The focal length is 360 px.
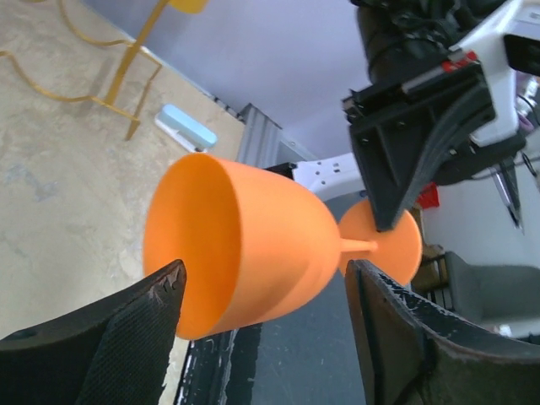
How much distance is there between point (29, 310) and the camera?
0.41 m

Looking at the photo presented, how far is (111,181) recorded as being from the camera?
1.759ft

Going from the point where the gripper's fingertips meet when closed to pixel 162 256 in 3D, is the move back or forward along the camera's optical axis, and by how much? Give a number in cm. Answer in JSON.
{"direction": "forward", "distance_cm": 4.1}

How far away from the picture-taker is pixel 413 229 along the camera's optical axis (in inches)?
10.20

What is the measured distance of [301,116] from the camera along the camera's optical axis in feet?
2.71

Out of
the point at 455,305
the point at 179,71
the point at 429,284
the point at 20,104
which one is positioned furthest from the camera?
the point at 429,284

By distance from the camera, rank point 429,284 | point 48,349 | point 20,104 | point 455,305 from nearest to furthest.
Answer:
point 48,349 → point 20,104 → point 455,305 → point 429,284

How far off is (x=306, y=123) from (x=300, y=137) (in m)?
0.04

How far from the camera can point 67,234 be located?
467mm

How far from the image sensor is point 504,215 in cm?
246.1

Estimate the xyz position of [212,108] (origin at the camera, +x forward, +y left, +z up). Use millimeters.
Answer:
(748, 116, 191)

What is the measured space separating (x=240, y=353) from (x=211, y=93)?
0.55 meters

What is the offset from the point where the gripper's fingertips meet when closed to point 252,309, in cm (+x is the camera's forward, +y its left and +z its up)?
(0.7, 0.9, -1.9)

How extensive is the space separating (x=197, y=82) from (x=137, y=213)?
0.38m

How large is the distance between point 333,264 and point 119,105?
0.53 m

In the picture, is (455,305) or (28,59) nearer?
(28,59)

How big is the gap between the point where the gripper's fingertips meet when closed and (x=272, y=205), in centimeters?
2.5

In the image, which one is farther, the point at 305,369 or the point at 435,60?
the point at 305,369

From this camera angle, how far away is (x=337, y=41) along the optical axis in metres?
0.67

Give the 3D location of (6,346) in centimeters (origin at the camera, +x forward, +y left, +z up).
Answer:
(6.5, 4.5, -2.5)

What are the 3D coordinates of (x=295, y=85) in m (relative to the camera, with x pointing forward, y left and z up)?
(0.766, -0.055, 0.246)

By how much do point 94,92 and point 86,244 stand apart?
25.0 cm

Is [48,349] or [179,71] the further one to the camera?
[179,71]

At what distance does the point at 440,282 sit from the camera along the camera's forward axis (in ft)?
7.53

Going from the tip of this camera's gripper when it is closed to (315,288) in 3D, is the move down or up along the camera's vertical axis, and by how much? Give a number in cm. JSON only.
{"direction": "down", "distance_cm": 1.9}

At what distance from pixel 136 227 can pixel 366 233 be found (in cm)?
36.9

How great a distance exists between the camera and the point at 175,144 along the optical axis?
2.109 ft
